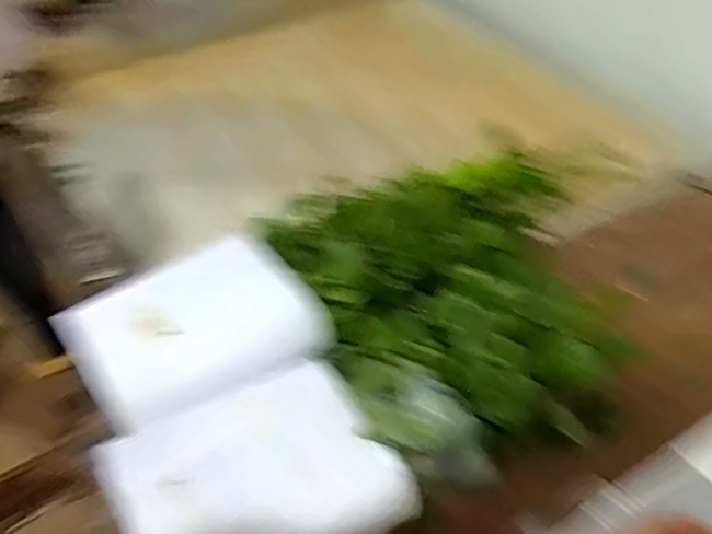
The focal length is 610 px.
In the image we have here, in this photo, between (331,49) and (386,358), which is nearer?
(386,358)

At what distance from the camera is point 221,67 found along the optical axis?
1.462 metres

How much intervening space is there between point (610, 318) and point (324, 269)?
0.344 metres

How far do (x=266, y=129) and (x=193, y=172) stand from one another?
233mm

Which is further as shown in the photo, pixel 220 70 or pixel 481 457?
pixel 220 70

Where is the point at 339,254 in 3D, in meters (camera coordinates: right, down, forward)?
(-0.019, -0.014, 0.695)

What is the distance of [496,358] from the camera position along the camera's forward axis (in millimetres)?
609

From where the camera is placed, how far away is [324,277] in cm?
68.0

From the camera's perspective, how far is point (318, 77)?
166.8 cm

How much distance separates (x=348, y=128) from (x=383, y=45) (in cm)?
25.4

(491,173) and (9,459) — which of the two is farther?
(9,459)

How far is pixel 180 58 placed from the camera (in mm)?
1357

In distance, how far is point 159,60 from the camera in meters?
1.314

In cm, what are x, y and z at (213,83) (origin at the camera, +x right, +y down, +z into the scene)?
(-34.4, -44.1, 147.1)

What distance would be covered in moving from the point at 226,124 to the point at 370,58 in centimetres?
45.0

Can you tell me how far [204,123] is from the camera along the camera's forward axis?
1553 millimetres

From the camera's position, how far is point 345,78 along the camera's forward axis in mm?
1712

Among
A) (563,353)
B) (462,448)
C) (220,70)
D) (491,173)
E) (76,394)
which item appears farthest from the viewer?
(76,394)

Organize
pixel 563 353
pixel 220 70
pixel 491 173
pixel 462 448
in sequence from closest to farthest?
pixel 462 448 < pixel 563 353 < pixel 491 173 < pixel 220 70

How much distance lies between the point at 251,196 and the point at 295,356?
1315 mm

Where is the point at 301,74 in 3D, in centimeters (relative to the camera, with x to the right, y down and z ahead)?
(-14.5, -51.3, 163.1)

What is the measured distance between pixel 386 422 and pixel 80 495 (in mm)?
1253

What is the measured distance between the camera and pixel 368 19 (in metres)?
1.672
